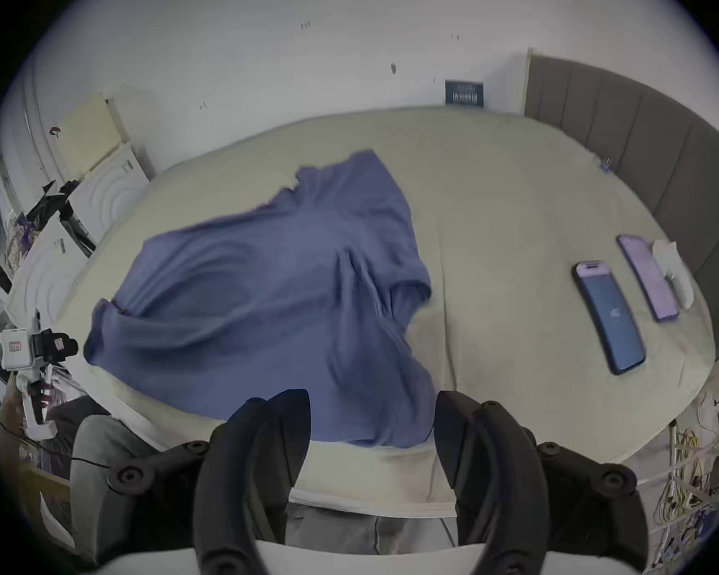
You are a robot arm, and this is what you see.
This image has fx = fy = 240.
how far away is point (295, 199) from the camera in this shot
[centimetres] Format: JSON -> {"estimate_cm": 37.0}
Depth estimate for point (487, 177), please. [centimetres] Format: JSON -> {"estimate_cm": 34.5}
Estimate the distance that separates point (295, 199) and point (536, 350). [centimetres] Format: JSON -> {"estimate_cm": 39.8}
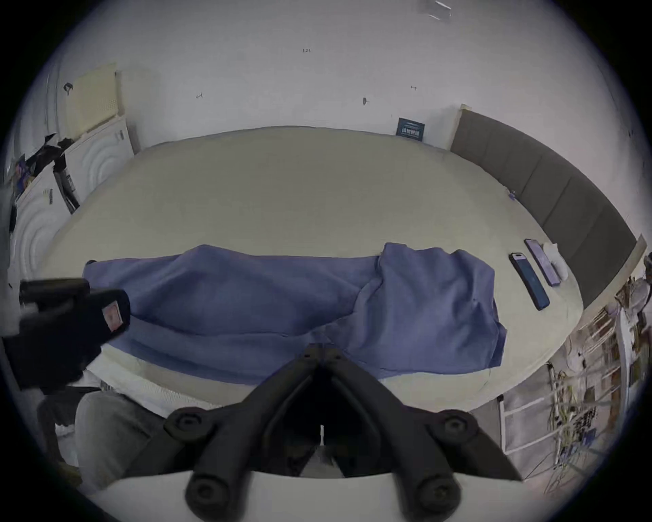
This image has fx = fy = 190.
how far away is point (380, 158) from the camera in this shot
[centimetres] Format: JSON -> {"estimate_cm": 56.1}
Depth estimate for point (164, 213), please. [centimetres] Format: JSON -> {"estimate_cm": 31.1}
Estimate the distance that separates point (284, 186) and point (392, 104). [centimetres] Format: JSON -> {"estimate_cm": 97.5}
